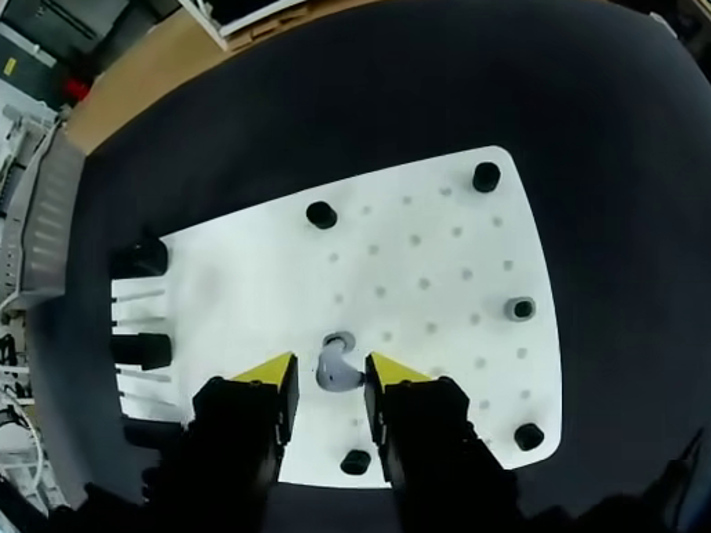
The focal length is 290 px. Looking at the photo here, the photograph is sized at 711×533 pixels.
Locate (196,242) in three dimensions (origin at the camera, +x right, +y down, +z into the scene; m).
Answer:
(-0.100, -0.014, 0.166)

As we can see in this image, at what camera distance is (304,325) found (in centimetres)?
14.0

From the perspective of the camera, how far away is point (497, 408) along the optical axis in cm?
11.1

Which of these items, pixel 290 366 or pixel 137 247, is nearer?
pixel 290 366

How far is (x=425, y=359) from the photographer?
124mm

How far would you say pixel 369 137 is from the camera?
0.153m

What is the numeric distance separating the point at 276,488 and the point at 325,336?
0.345ft

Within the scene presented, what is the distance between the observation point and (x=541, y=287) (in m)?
0.115

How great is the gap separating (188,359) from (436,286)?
15.1 centimetres

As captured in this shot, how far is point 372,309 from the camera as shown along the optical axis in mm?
133

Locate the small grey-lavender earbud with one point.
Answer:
(338, 363)

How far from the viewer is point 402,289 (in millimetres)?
131

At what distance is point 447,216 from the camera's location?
13.1 centimetres

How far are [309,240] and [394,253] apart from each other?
43 mm

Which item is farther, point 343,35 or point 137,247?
point 343,35

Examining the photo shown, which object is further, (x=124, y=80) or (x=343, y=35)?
(x=124, y=80)

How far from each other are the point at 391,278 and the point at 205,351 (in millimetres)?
116

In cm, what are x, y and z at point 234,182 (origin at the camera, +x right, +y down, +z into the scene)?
(-7.9, -5.4, 17.3)
